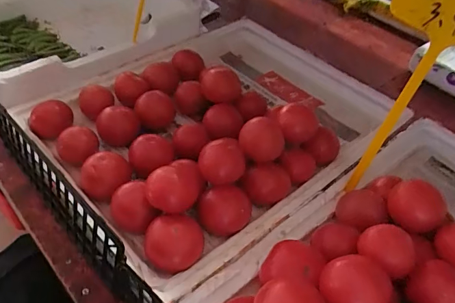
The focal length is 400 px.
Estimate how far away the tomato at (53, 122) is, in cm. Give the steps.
Endpoints: (27, 119), (73, 119)
Physical span ≈ 7.6 cm
Apparent span = 73 - 27 = 46 px
Distance = focal length · physical span / apparent span = 400 · 7.6 / 46 = 66.1 cm
